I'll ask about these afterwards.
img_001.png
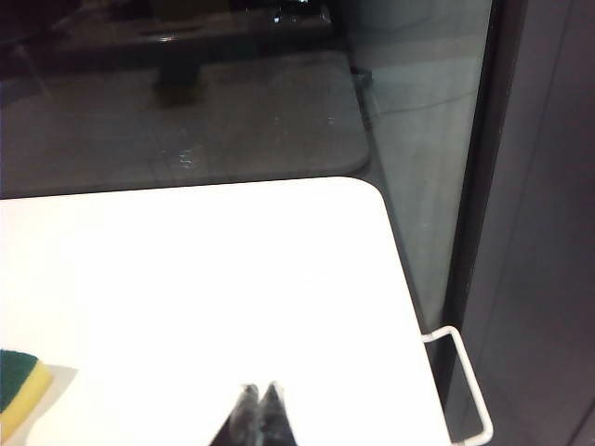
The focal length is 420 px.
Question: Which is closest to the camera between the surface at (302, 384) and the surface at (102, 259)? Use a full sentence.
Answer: The surface at (302, 384) and the surface at (102, 259) differ in depth, and the closer of them is the surface at (302, 384).

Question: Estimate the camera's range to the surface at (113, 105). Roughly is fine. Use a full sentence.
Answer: The z-distance from the camera to the surface at (113, 105) is 0.43 meters.

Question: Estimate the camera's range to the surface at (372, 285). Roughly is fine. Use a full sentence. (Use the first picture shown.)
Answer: The scene depth at the surface at (372, 285) is 0.33 meters.

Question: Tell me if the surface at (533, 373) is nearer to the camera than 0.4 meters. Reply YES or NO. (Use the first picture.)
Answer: NO.

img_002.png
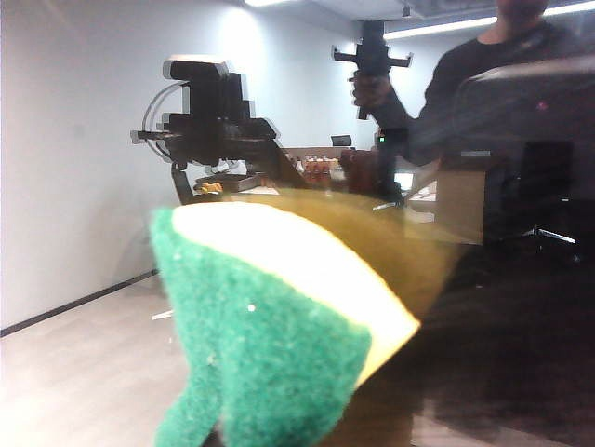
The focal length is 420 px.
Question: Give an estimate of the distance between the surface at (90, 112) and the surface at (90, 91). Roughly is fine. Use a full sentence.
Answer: A string stretched from the surface at (90, 112) to the surface at (90, 91) would measure 0.16 meters.

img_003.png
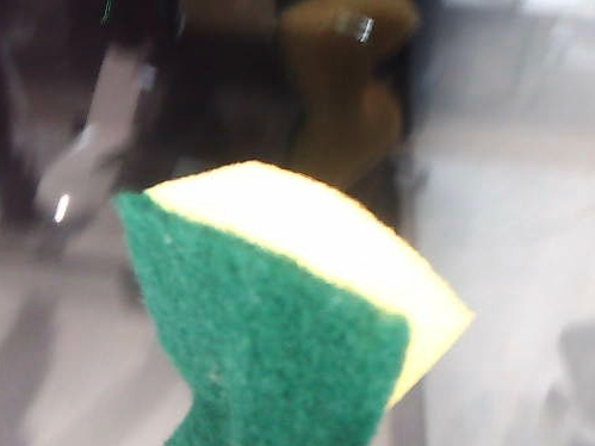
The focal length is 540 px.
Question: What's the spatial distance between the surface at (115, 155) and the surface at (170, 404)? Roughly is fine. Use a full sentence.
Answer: The real-world distance between the surface at (115, 155) and the surface at (170, 404) is approximately 0.66 meters.

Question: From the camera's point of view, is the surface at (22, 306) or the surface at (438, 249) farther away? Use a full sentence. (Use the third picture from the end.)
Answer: Of the surface at (438, 249) and the surface at (22, 306), the one farther from the camera is the surface at (438, 249).

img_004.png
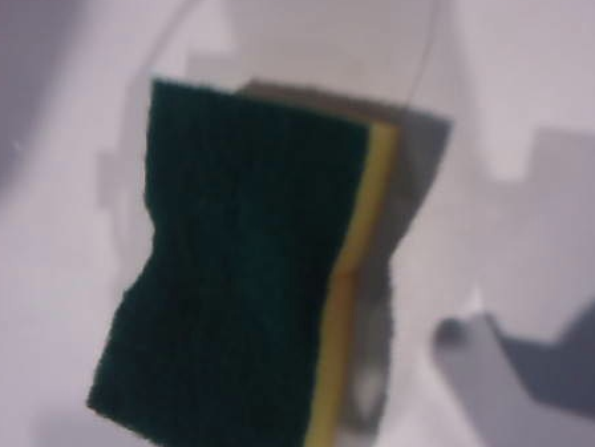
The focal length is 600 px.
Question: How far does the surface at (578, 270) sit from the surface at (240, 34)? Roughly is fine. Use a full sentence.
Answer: Taking depth into account, the surface at (240, 34) and the surface at (578, 270) are 0.13 meters apart.

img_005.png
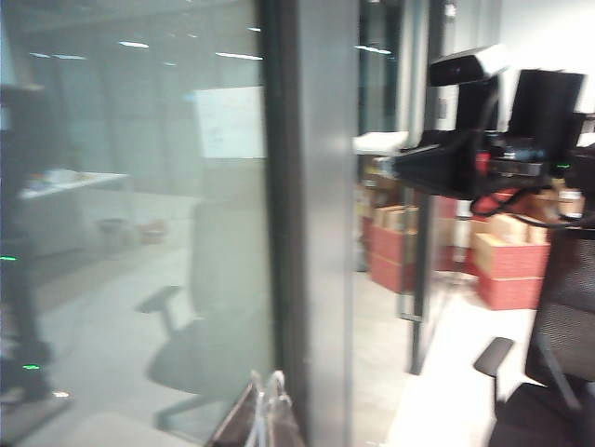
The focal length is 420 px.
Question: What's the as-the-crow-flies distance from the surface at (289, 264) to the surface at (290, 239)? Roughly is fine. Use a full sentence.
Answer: The segment joining the surface at (289, 264) and the surface at (290, 239) has a length of 0.05 meters.

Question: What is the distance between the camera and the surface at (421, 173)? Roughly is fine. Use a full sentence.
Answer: Looking through the camera, the surface at (421, 173) is about 0.38 meters away.

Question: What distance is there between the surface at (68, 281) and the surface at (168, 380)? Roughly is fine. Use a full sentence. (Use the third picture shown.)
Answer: The real-world distance between the surface at (68, 281) and the surface at (168, 380) is approximately 0.27 meters.

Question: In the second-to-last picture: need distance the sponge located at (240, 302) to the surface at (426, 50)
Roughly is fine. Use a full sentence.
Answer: Measured point to point, the sponge located at (240, 302) and the surface at (426, 50) are 0.09 meters apart.

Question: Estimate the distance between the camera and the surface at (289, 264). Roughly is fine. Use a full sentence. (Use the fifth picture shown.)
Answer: The photo places the surface at (289, 264) at a depth of 0.83 meters.

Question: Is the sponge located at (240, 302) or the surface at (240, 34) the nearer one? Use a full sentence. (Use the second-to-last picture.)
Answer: Looking at the sponge located at (240, 302) and the surface at (240, 34), what sits nearer the lens is the sponge located at (240, 302).

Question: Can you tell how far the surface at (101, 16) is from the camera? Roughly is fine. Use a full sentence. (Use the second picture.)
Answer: The camera sees the surface at (101, 16) at a depth of 3.19 meters.

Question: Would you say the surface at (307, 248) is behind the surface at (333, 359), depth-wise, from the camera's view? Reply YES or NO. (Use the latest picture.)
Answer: NO.

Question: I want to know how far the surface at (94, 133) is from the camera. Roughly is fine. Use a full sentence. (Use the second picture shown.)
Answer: The estimated depth of the surface at (94, 133) from the camera is 3.25 meters.

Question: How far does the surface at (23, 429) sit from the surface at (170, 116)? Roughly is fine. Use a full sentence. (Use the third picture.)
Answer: The Euclidean distance from the surface at (170, 116) to the surface at (23, 429) measures 0.79 meters.

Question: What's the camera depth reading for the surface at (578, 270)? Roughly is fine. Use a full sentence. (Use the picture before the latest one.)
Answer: In camera coordinates, the surface at (578, 270) has a depth of 0.15 meters.

